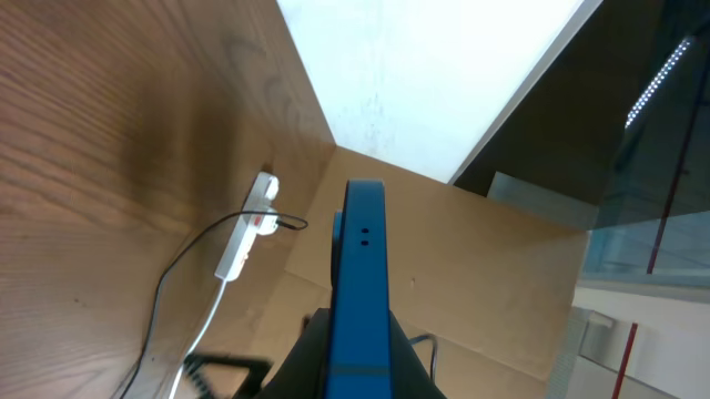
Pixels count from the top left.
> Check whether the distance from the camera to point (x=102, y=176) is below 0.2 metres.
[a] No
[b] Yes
[a]
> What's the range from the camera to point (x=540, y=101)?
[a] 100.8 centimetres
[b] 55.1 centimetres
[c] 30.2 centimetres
[a]
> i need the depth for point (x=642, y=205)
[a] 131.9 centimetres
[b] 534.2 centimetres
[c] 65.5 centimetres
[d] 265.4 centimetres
[d]
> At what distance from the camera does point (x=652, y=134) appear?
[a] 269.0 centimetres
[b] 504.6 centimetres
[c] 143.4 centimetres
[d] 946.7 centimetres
[a]
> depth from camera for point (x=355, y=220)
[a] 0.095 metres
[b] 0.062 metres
[a]
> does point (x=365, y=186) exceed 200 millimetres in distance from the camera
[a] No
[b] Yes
[a]
